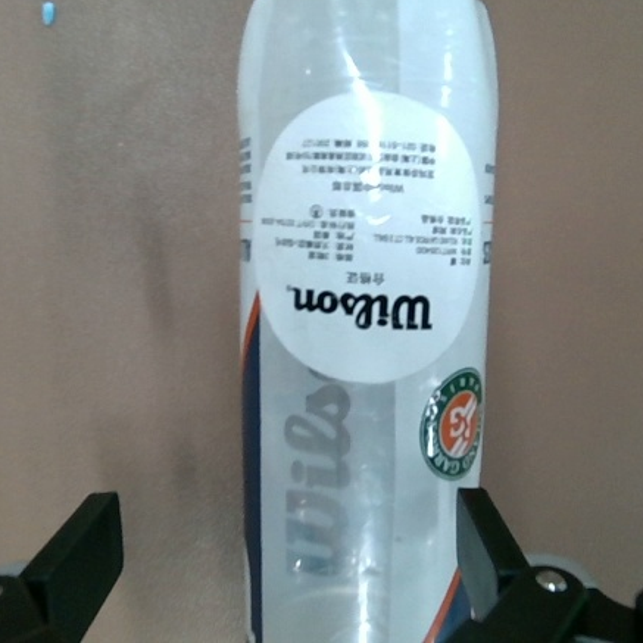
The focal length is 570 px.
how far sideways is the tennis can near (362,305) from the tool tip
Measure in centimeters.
Right 1.9cm.
